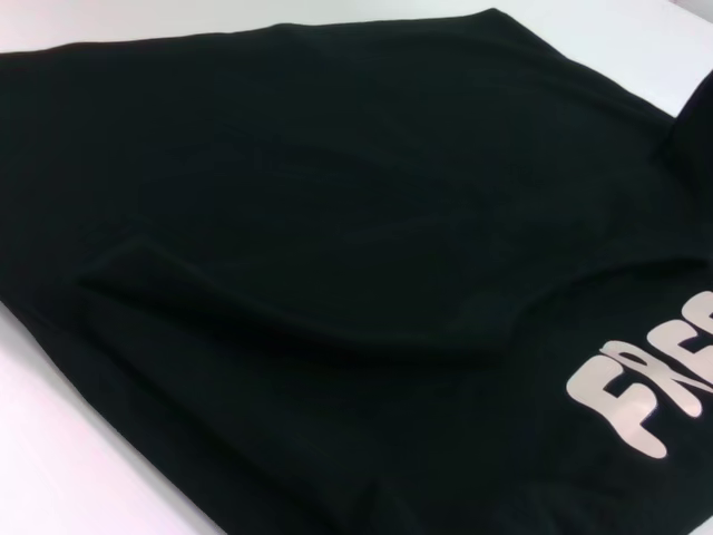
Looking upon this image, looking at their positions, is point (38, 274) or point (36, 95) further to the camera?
point (36, 95)

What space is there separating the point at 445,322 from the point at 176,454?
0.398ft

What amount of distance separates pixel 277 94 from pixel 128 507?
10.69 inches

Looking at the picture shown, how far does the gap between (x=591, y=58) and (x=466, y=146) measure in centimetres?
27.4

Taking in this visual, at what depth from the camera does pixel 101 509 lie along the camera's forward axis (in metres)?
0.21

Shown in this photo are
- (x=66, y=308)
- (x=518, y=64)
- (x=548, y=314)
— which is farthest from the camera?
(x=518, y=64)

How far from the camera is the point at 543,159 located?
1.382ft

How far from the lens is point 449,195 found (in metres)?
0.37

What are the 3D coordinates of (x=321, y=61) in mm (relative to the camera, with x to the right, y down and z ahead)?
(-19, -140, 458)

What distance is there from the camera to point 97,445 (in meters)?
0.22

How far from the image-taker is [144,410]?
23.0 cm

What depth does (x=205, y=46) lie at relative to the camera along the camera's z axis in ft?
1.44

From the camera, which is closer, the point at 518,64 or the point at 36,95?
the point at 36,95

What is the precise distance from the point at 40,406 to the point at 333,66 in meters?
0.31

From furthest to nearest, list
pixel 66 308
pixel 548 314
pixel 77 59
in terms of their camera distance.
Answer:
1. pixel 77 59
2. pixel 548 314
3. pixel 66 308

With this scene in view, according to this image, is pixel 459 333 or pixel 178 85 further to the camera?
pixel 178 85

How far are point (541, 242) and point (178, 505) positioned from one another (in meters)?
0.23

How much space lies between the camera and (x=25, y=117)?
0.34m

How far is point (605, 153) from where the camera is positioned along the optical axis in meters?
0.44

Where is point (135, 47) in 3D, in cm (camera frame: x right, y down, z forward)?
(-12.9, -13.6, 41.5)

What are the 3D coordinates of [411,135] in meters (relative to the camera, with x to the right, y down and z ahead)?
(0.038, -0.082, 0.409)

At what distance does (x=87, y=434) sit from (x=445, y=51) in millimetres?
395

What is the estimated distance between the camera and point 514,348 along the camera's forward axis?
0.944ft
